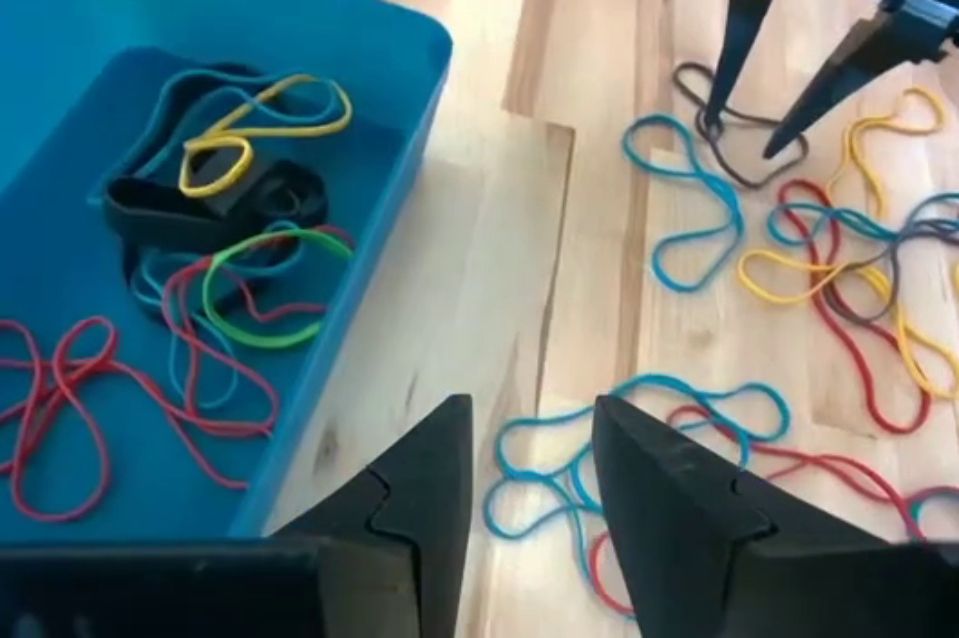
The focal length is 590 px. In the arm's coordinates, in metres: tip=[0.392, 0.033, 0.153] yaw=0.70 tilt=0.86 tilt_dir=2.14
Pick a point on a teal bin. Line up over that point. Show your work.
Teal bin: at (37, 65)
Going straight down, the gripper lands at: (455, 535)
Offset right in the image ≈ -0.199 m
Offset up in the image ≈ 0.190 m
Image right, in the arm's axes = (cos(yaw), sin(yaw)) = (cos(0.70), sin(0.70)) = (0.765, 0.644)
Image up, in the arm's axes = (-sin(yaw), cos(yaw)) = (-0.644, 0.765)
Move = offset right * image right + offset up * image up = -0.199 * (0.765, 0.644) + 0.190 * (-0.644, 0.765) = (-0.275, 0.017) m
Target = tip + move = (0.392, 0.033) + (-0.275, 0.017) = (0.117, 0.050) m
Distance to move = sqrt((-0.275)^2 + 0.017^2) = 0.276 m
Lined up already (within 0.02 m)? 0.276 >= 0.02, so no
